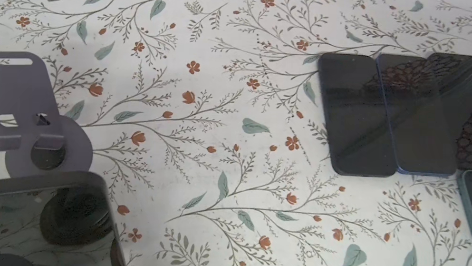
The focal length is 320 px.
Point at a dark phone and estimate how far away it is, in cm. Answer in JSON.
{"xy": [422, 146], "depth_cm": 35.5}
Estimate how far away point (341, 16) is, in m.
0.427
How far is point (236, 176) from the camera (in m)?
0.333
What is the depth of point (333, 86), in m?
0.375
